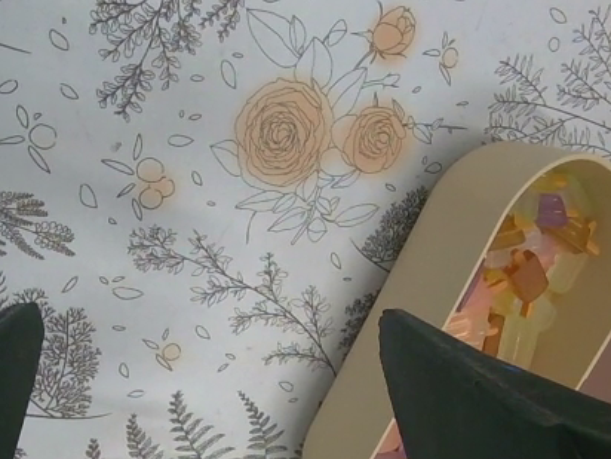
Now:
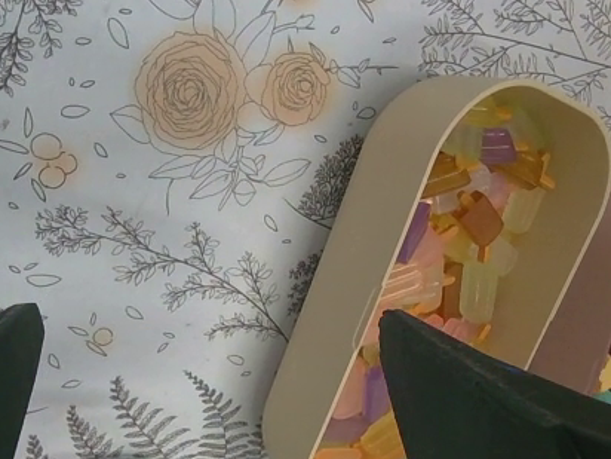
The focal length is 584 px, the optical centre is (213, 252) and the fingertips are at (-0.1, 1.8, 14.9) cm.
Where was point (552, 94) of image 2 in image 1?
[608, 167]
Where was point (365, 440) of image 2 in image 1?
out of view
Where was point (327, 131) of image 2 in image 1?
[396, 181]
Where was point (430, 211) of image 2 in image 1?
[484, 264]
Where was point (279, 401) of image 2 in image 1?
[321, 430]
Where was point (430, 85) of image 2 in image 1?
[498, 149]
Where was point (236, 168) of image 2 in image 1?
[313, 207]
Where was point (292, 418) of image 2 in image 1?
[334, 447]
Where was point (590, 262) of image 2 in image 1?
out of view
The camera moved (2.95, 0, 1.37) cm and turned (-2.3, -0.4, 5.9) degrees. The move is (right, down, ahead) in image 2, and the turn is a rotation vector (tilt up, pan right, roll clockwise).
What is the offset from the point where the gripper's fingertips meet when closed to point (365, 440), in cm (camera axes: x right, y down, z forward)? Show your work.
Match in image 1: out of view, so can't triangulate
Depth by eye ≈ 25.5 cm
Right of the camera = (x − centre x) × depth ÷ focal length = (365 − 213) × 25.5 ÷ 584 = 6.6 cm
Down from the camera = (y − centre y) × depth ÷ focal length = (440 − 252) × 25.5 ÷ 584 = 8.2 cm
Offset = (right, down, depth) − fingertips = (6.6, 8.2, 25.5) − (-0.1, 1.8, 14.9) = (6.7, 6.4, 10.6) cm
Between the fingers? no
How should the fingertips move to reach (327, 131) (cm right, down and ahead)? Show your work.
Match in image 1: (396, 181)
Lens distortion: small
Without the rotation = (396, 181) rotated by (2.3, 0.4, -5.9) degrees = (392, 138)
Shift in x = 392 − 327 = 65 px
Pixels from centre = 392 − 213 = 179 px
Depth = (focal length × move right − pixels from centre × move ahead) ÷ shift = (584 × 2.95 − 179 × 1.37) ÷ 65 = (1722.8 − 245.23) ÷ 65 = 1477.57 ÷ 65 = 22.7 cm
Right of the camera = (x − centre x) × depth ÷ focal length = (327 − 213) × 22.7 ÷ 584 = 4.4 cm
Down from the camera = (y − centre y) × depth ÷ focal length = (131 − 252) × 22.7 ÷ 584 = -4.7 cm
Offset = (right, down, depth) − fingertips = (4.4, -4.7, 22.7) − (-0.1, 1.8, 14.9) = (4.5, -6.5, 7.8) cm
Between the fingers? no
